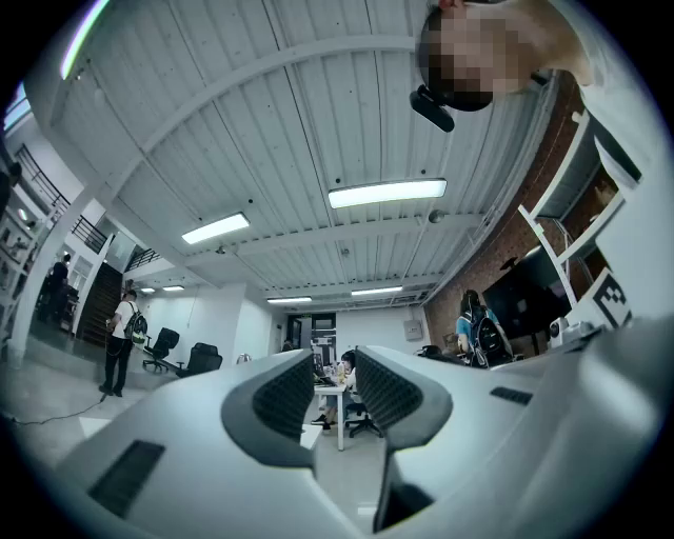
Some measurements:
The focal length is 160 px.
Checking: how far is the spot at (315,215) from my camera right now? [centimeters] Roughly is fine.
220 centimeters
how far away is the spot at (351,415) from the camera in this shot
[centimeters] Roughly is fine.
182 centimeters
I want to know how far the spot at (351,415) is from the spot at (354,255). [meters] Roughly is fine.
2.72 meters
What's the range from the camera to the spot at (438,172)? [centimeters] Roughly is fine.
160 centimeters
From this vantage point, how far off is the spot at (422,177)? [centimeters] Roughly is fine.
168 centimeters
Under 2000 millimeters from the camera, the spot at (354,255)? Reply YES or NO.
NO
